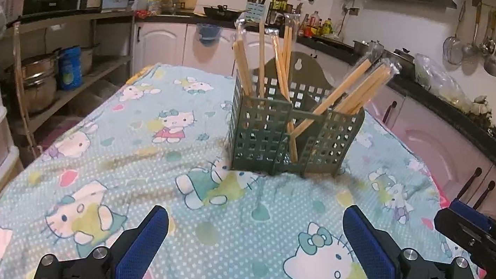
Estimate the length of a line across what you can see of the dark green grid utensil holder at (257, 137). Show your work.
Actual size ≈ 13.5 cm
Opposite edges: (289, 171), (302, 83)
Size in the image = √((302 − 289)² + (171 − 83)²) = 89 px
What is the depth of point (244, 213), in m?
0.231
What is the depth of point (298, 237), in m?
0.215
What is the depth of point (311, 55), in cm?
126.2
